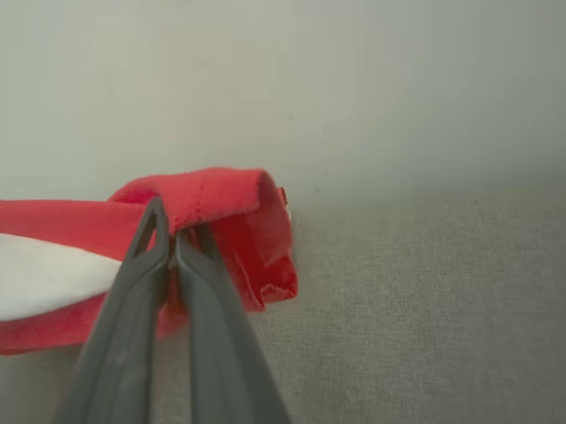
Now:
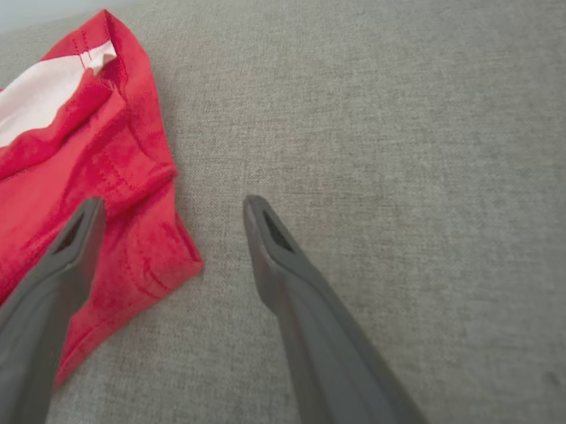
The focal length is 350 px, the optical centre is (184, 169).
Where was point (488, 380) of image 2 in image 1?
out of view
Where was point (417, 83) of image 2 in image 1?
[391, 327]
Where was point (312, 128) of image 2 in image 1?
[322, 353]
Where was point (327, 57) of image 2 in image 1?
[337, 298]
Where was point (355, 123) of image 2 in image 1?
[348, 353]
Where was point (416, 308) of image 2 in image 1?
out of view
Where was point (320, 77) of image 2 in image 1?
[331, 314]
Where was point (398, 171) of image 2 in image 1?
[370, 393]
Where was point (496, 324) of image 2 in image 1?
out of view
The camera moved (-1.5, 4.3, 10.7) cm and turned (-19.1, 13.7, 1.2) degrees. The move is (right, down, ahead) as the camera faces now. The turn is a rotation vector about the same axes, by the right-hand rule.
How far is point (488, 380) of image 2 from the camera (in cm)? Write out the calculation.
In image 1: out of view, so can't triangulate
Depth ≈ 7.0 cm
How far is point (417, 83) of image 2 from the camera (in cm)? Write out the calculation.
In image 1: (391, 327)
Lens distortion: small
Corrected for the turn = (391, 327) rotated by (19.1, -13.7, -1.2) degrees = (280, 189)
Parallax in x = 280 - 417 = -137 px
Pixels from centre = 280 - 184 = 96 px
Depth = (focal length × move right - pixels from centre × move ahead) / parallax = (350 × (-1.5) - 96 × 10.7) / (-137) = (-525 - 1027.2) / (-137) = -1552.2 / (-137) = 11.3 cm
